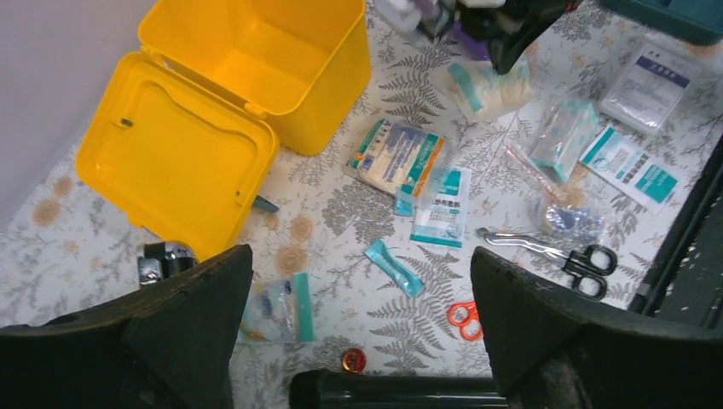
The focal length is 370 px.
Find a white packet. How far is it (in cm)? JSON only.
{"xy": [437, 230], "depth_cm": 42.6}
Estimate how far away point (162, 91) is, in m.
0.405
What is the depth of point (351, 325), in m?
0.413
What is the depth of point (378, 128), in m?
0.461
